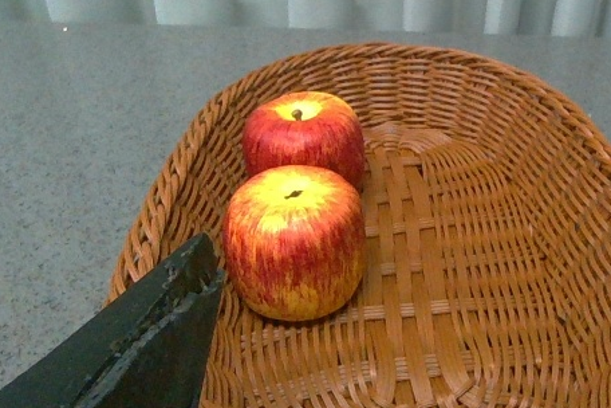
Viewed through the wrist-mounted camera, the apple basket near [501, 321] is displaced vertically from the gripper's boresight by 0.141 meters down.
To center on the apple basket near [501, 321], the arm must translate right.
Along where the gripper points, the separation between its tips and the apple basket near [501, 321] is 0.100 meters.
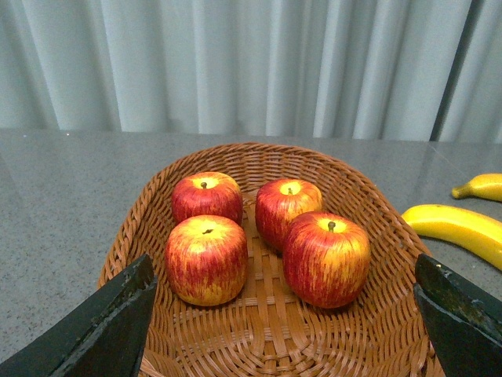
Viewed through the wrist-mounted camera, the apple basket near [265, 333] is displaced vertically from the gripper's boresight by 0.141 meters down.
To center on the banana near [473, 231], the arm must translate right.
Along where the gripper points, the separation between its tips and the banana near [473, 231] is 0.187 meters.
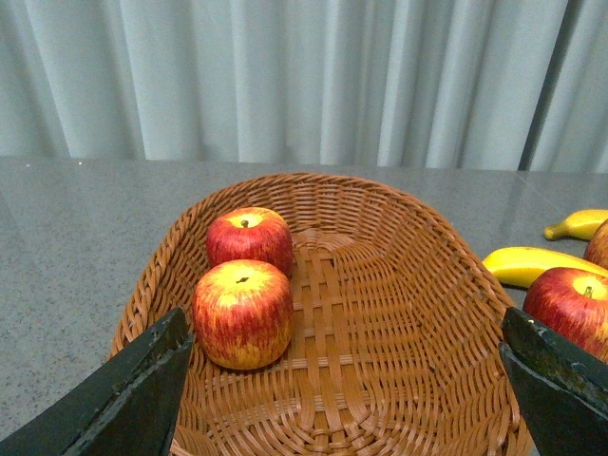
Viewed through the wrist-mounted camera, the apple basket near [389, 370] is displaced vertically from the gripper's boresight by 0.141 meters down.
To center on the apple basket near [389, 370], the arm must translate right.
Along where the gripper points, the separation between its tips and the apple basket near [389, 370] is 0.100 meters.
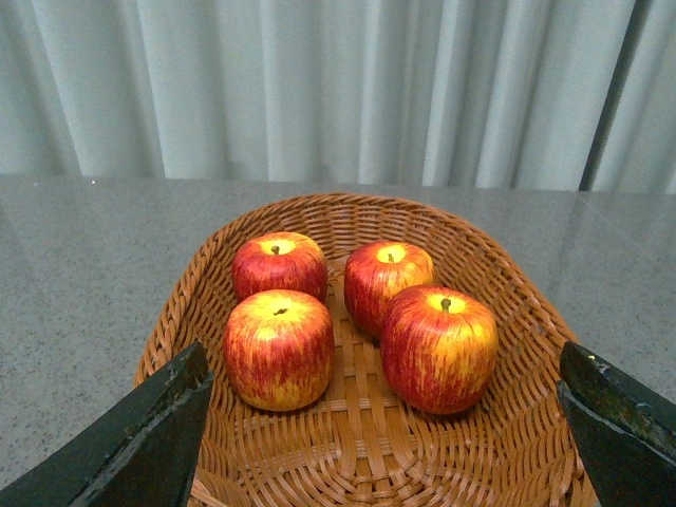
Viewed through the wrist-mounted camera, the apple basket near [357, 448] is displaced vertically from the gripper's boresight by 0.142 meters down.
Along where the gripper points, the separation between its tips and the apple basket near [357, 448] is 0.075 meters.
